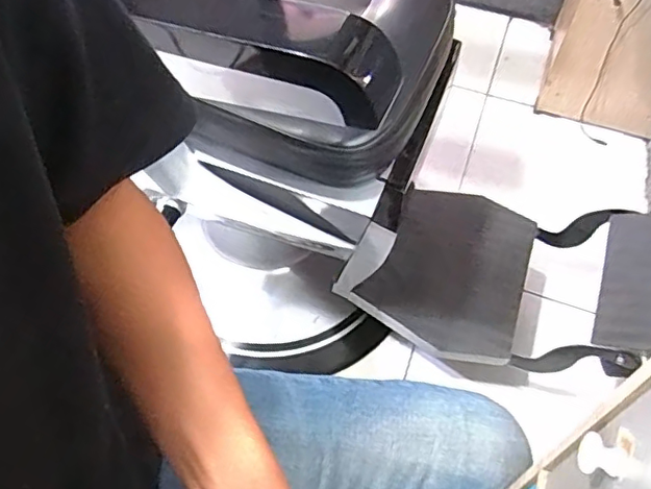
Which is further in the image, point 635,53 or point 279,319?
point 635,53

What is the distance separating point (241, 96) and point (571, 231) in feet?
2.673

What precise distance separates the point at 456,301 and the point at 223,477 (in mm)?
816

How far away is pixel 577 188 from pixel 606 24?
39.1 cm

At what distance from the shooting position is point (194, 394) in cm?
34.8

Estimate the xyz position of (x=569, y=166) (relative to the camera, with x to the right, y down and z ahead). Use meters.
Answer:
(0.608, -0.198, 1.547)

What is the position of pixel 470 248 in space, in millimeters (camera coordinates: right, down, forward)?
(268, 6, 1152)

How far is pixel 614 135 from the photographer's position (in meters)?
1.526

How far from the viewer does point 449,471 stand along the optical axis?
56.6 centimetres

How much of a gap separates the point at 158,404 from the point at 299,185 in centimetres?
46.3

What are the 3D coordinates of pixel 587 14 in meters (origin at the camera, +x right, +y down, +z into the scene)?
(0.574, -0.506, 1.335)

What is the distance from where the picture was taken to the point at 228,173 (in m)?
0.788

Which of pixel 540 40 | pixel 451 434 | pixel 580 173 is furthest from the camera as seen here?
pixel 540 40

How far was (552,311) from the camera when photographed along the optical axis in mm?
1272

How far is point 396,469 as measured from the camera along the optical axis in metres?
0.547

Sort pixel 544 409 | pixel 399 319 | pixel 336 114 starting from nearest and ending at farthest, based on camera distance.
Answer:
pixel 336 114
pixel 399 319
pixel 544 409

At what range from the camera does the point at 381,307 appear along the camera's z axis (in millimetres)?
1079

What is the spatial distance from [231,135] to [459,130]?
0.978m

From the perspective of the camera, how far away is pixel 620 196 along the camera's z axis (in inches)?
58.39

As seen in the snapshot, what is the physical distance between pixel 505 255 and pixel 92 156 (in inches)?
36.85

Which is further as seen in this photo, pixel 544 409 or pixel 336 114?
pixel 544 409

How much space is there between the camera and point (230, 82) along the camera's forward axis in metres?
0.547

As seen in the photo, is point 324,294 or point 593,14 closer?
point 324,294
